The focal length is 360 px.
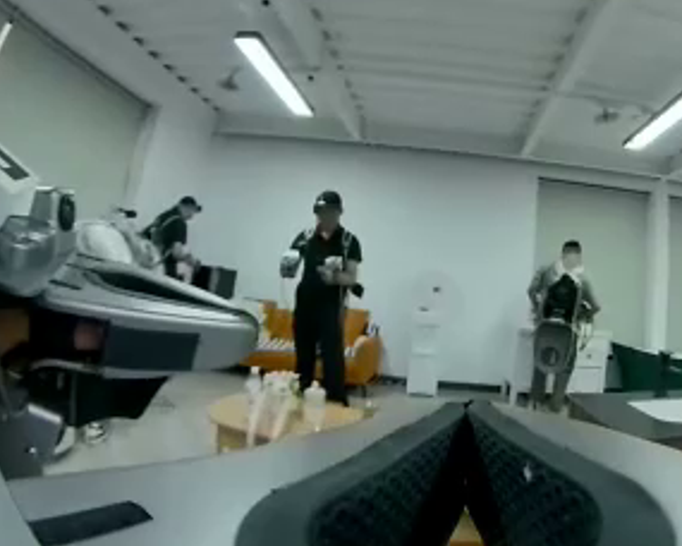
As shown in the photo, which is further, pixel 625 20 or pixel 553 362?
pixel 553 362

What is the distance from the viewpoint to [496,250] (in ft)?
12.18

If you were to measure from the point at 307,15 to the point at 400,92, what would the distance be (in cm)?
122.2

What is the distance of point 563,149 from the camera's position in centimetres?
338.8

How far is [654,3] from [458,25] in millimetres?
1298

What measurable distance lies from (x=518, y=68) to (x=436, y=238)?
2031 millimetres

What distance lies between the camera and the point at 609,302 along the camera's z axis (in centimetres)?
342.6

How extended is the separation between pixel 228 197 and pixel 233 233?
1.501 feet

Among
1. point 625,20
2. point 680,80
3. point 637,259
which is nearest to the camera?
point 625,20

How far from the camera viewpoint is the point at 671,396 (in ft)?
3.29

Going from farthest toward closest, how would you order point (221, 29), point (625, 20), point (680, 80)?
1. point (221, 29)
2. point (680, 80)
3. point (625, 20)

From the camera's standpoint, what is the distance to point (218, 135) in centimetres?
472.0

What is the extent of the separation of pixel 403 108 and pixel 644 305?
3673mm

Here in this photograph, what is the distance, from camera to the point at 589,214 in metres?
3.53

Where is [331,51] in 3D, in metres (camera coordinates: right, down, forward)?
(-0.173, -1.796, 2.746)

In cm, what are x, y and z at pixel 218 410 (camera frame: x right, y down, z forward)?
(-57.6, 62.3, 170.1)

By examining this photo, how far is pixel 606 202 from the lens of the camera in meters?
3.48

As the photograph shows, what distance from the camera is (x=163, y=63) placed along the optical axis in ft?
11.44

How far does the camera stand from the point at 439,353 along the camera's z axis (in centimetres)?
382.3

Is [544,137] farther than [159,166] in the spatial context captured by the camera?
No

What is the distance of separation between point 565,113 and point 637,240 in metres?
1.98

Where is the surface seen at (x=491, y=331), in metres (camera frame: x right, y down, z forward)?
(1.586, 0.669, 3.675)
